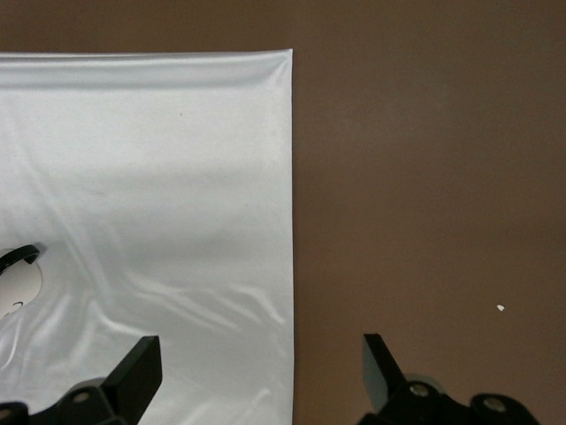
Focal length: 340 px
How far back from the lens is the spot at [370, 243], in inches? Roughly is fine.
approximately 19 inches
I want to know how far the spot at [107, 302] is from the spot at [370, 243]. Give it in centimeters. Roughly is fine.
approximately 40 centimeters
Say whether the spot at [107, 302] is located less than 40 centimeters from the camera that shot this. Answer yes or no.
no
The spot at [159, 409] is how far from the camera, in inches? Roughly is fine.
approximately 22 inches
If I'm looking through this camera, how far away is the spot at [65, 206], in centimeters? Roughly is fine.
approximately 49 centimeters
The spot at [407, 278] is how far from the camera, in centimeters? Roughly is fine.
approximately 49 centimeters
